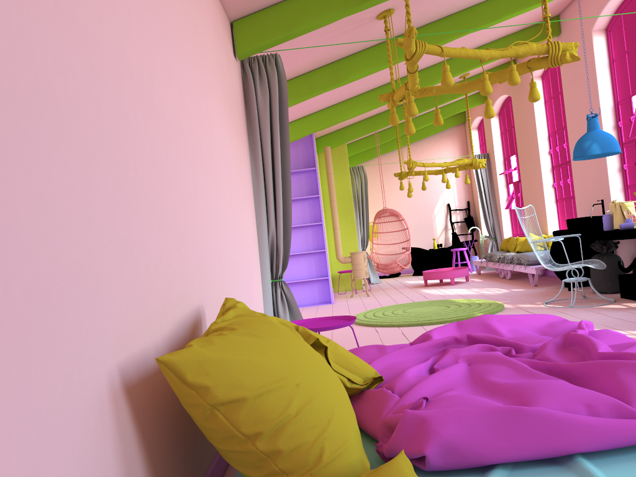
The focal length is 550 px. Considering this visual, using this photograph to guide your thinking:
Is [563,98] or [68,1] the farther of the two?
[563,98]

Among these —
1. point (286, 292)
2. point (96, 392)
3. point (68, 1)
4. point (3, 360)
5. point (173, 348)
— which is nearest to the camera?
point (3, 360)

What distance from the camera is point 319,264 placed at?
9.61 metres

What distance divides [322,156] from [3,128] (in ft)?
34.8

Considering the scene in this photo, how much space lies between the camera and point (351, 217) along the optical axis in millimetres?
11550

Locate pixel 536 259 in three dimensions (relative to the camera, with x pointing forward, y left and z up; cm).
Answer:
(881, -349, -24)

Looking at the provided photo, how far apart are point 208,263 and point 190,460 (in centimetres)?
100

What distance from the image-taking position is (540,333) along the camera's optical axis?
10.4 feet

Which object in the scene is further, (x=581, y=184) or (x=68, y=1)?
(x=581, y=184)

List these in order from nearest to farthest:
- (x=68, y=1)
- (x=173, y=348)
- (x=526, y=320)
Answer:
(x=68, y=1) < (x=173, y=348) < (x=526, y=320)

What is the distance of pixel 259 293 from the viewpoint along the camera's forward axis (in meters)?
4.47

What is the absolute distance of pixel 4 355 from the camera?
105cm

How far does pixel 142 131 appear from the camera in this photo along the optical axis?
200 centimetres

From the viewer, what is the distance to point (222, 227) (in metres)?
3.28

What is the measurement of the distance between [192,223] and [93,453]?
1.36 meters

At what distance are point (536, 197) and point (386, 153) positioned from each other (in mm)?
5292

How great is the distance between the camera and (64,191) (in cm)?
136

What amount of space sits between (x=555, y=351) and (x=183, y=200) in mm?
1802

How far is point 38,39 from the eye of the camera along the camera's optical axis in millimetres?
1314

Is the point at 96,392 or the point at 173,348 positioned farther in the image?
the point at 173,348

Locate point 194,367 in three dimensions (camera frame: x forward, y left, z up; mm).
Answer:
(1563, 350, -349)

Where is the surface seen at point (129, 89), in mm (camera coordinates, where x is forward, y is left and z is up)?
(1916, 656, 540)

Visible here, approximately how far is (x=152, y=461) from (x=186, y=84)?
1.81m
